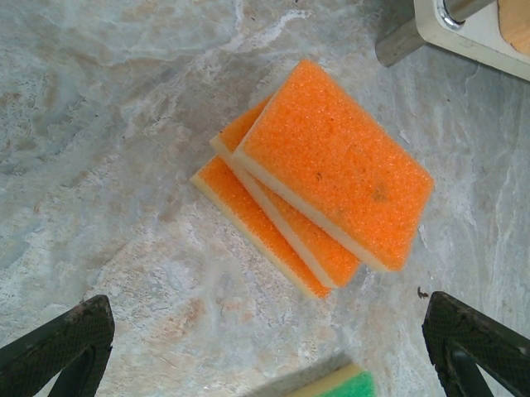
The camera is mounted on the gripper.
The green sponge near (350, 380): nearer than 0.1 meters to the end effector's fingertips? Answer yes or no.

No.

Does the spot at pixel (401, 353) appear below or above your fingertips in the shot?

Below.

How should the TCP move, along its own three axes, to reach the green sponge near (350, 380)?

Right by 0.057 meters, then down by 0.135 meters, then forward by 0.067 meters.

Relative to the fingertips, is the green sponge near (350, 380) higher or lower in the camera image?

Lower.

